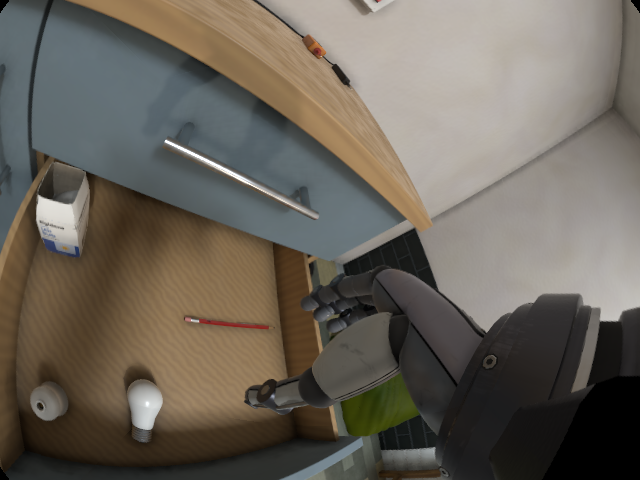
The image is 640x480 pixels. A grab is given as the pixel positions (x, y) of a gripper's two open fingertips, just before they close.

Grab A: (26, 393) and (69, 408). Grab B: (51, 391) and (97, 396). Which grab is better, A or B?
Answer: A

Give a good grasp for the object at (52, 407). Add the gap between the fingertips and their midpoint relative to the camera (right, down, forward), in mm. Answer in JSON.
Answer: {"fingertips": [[35, 377], [62, 424]], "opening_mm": 56, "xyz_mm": [-277, 165, 77]}

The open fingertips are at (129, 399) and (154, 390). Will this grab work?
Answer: No

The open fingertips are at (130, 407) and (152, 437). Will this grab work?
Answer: No

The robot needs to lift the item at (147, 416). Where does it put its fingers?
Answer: [[119, 404], [166, 414]]

